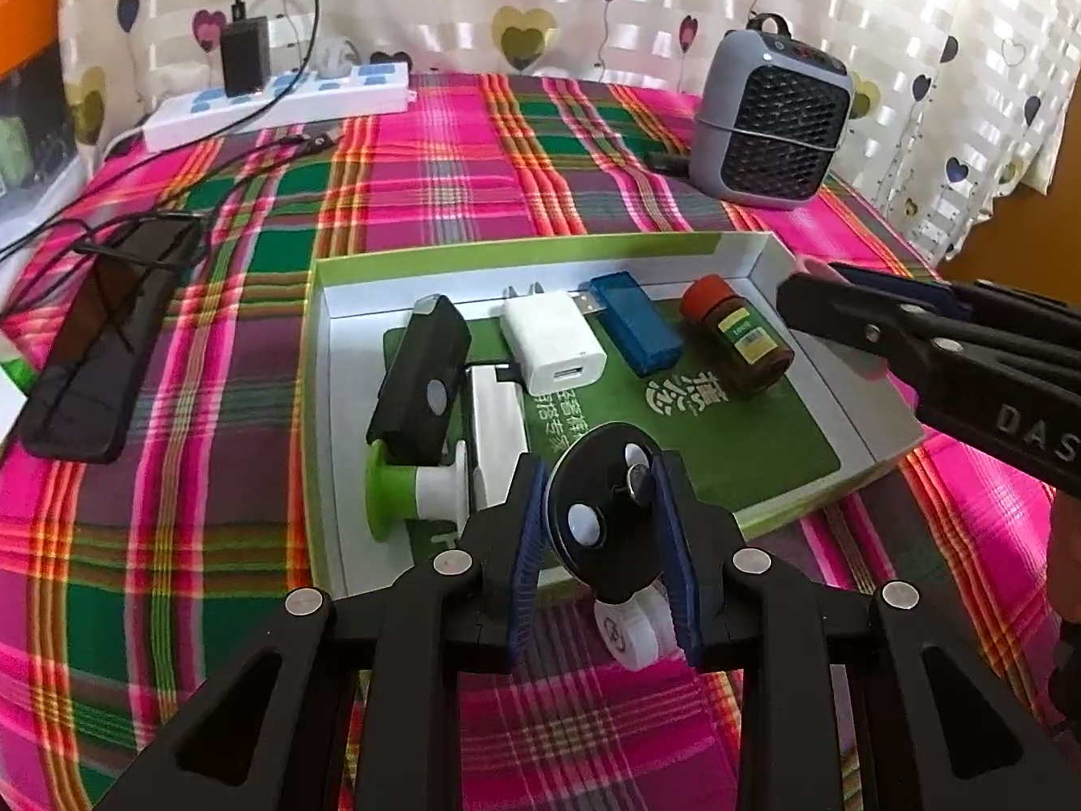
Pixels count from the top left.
Prompt: If someone looked at this image through the back of the sheet, on which side of the red cap at (708,296) would they see the green-and-white spool, right or left?
Response: Right

Prompt: In a selfie-style mirrored version of this photo, is the red cap at (708,296) on the right side?
Response: No

Prompt: If the wrist camera were aimed at the black round disc, which way should it pan to aim at the green-and-white spool, right or left?
Response: Left

Prompt: To bring the camera into contact with one of the green-and-white spool or the white power strip, which needs more travel?
Response: The white power strip

Prompt: If a photographer sorted just the black round disc and the white power strip into near and far layers, would the black round disc go in the foreground or the background?
Response: The foreground

